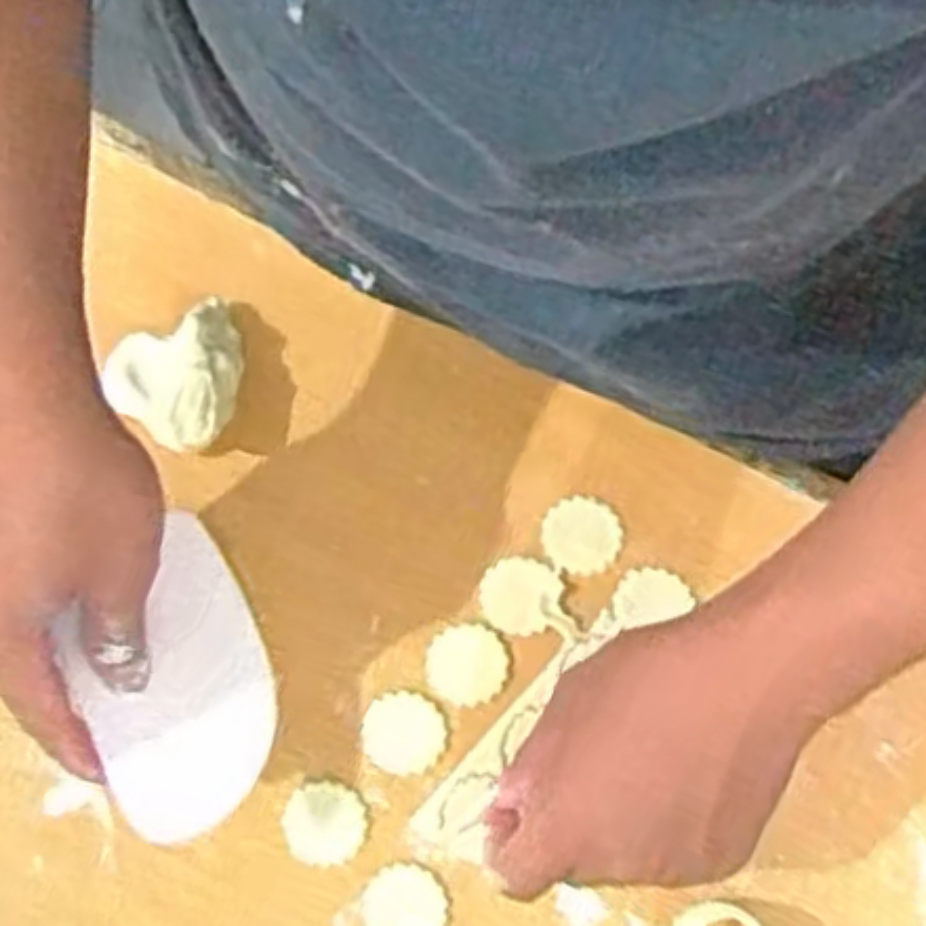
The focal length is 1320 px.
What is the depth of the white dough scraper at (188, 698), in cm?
50.4
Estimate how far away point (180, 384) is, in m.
0.549
